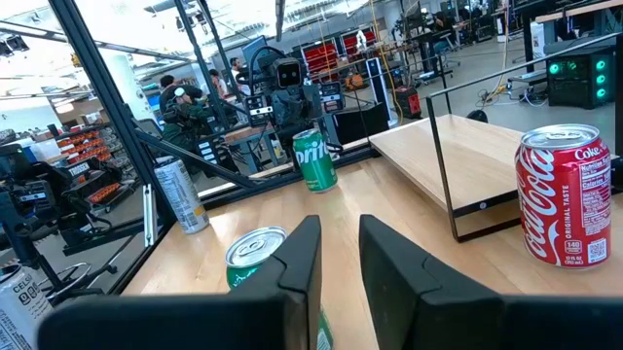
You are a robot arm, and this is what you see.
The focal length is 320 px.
Operator: If the green can located at (254, 247) were mistakenly moved to exactly where the red cola can located at (563, 154) is, would it shift to the right or left?
Robot: right
Operator: Explaining to a person looking back at the camera: is the red cola can located at (563, 154) on their right or left relative to the green can located at (254, 247)?
Robot: left
Operator: Printing this photo line by line beginning at the top, would the red cola can located at (563, 154) start printing earlier than the green can located at (254, 247)?
Robot: yes
